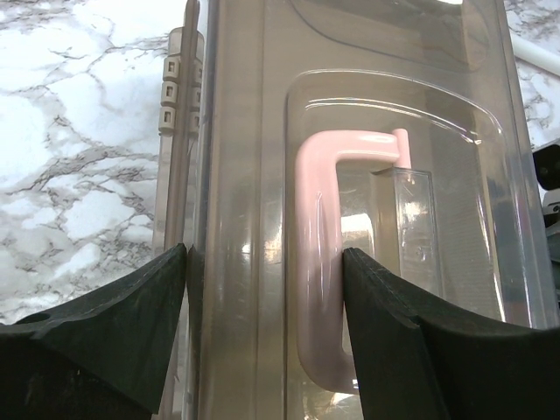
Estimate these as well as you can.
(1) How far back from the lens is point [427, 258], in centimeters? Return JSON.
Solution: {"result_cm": 16.0}
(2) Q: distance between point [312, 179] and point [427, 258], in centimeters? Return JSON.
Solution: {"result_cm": 6.8}
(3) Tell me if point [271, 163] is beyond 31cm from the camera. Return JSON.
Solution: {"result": false}
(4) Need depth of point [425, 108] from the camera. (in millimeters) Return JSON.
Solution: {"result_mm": 183}
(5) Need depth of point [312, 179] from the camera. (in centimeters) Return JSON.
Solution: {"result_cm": 14.3}
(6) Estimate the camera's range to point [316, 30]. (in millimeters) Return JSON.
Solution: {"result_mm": 170}
